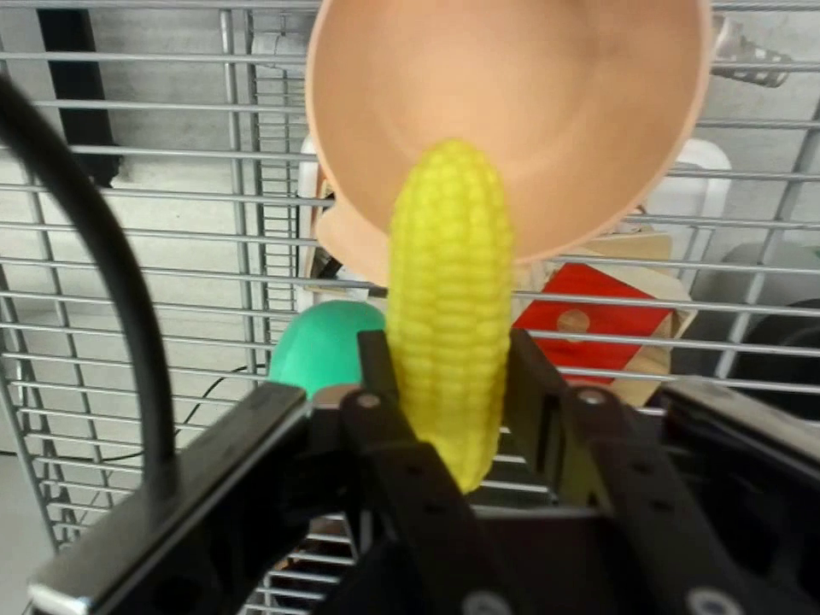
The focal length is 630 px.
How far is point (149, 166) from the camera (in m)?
1.07
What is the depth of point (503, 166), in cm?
25.3
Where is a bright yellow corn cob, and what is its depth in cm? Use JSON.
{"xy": [449, 301], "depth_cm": 14.8}
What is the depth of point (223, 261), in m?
1.16
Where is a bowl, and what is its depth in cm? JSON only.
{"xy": [561, 145], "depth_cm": 24.3}
